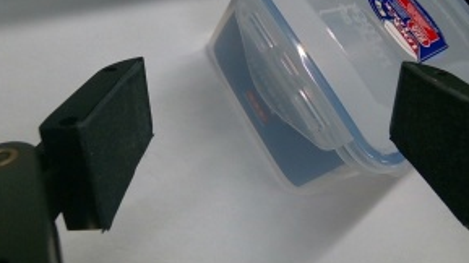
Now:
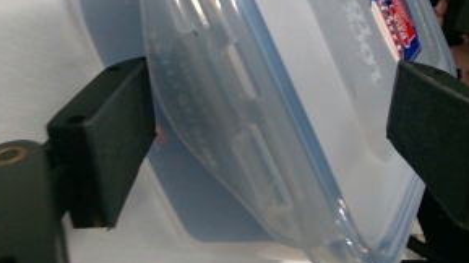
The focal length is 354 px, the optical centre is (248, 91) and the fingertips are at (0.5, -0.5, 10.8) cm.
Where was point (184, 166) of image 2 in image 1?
[278, 128]
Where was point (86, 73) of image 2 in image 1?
[221, 91]
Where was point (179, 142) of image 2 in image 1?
[274, 114]
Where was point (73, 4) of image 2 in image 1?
[211, 56]
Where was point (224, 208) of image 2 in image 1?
[306, 150]
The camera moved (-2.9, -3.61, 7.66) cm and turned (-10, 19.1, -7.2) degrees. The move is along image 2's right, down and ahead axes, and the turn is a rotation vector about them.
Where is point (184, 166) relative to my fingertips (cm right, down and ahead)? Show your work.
Match in image 1: (278, 128)
Lens distortion: small
Without the rotation = (278, 128) rotated by (10, -19.1, 7.2) degrees = (157, 62)
Parallax in y = 62 - 166 = -104 px
Pixels from centre = 62 - 91 = -29 px
Depth = (focal length * move down - pixels from centre * move ahead) / parallax = (354 * (-3.61) - (-29) * 7.66) / (-104) = (-1277.94 - (-222.14)) / (-104) = -1055.8 / (-104) = 10.2 cm
Right of the camera = (x - centre x) * depth / focal length = (184 - 248) * 10.2 / 354 = -1.8 cm
Down from the camera = (y - centre y) * depth / focal length = (166 - 91) * 10.2 / 354 = 2.2 cm
Offset = (right, down, depth) - fingertips = (-1.8, 2.2, 10.2) - (0.5, -0.5, 10.8) = (-2.3, 2.7, -0.6) cm
Is that point where the fingertips would close? no
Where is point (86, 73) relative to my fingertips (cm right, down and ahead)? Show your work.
Match in image 1: (221, 91)
Lens distortion: small
Without the rotation = (221, 91) rotated by (10, -19.1, 7.2) degrees = (97, 14)
Parallax in y = 14 - 73 = -59 px
Pixels from centre = 14 - 91 = -77 px
Depth = (focal length * move down - pixels from centre * move ahead) / parallax = (354 * (-3.61) - (-77) * 7.66) / (-59) = (-1277.94 - (-589.82)) / (-59) = -688.12 / (-59) = 11.7 cm
Right of the camera = (x - centre x) * depth / focal length = (86 - 248) * 11.7 / 354 = -5.4 cm
Down from the camera = (y - centre y) * depth / focal length = (73 - 91) * 11.7 / 354 = -0.6 cm
Offset = (right, down, depth) - fingertips = (-5.4, -0.6, 11.7) - (0.5, -0.5, 10.8) = (-5.9, -0.1, 0.9) cm
Is that point where the fingertips would close? no
